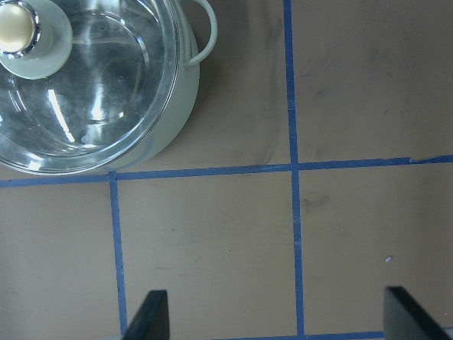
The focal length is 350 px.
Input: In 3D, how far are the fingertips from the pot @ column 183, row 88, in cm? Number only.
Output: 26.0
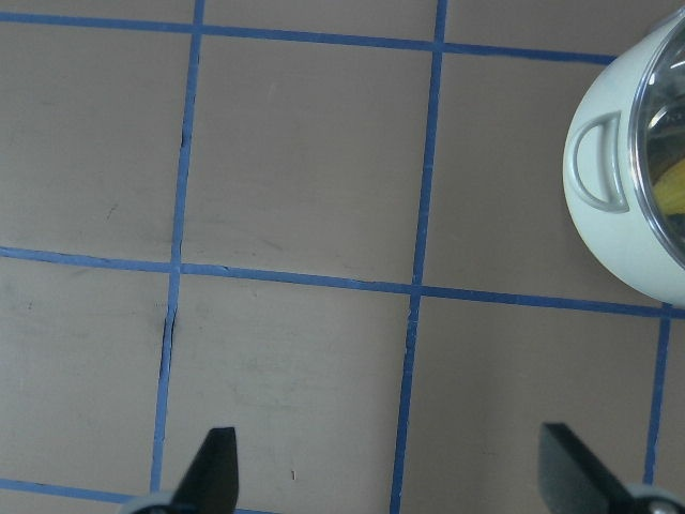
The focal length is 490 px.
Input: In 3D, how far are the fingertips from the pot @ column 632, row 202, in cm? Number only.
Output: 28.3
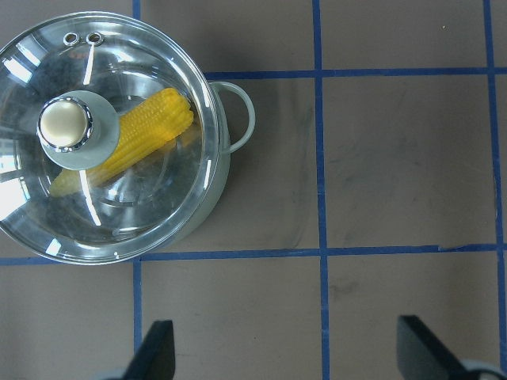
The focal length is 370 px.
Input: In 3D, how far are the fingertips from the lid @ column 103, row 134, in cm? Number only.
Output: 23.2
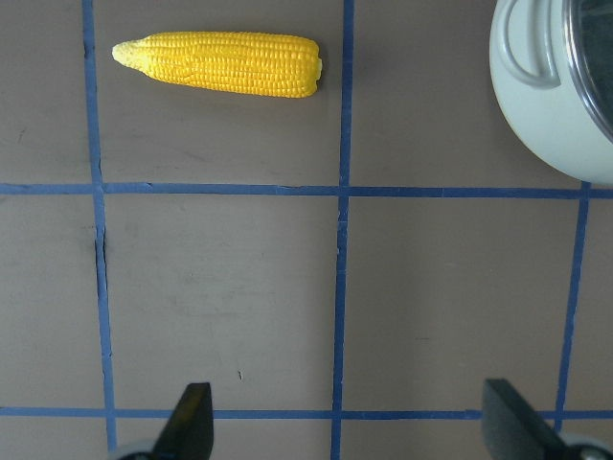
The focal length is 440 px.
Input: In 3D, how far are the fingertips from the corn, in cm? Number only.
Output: 30.4
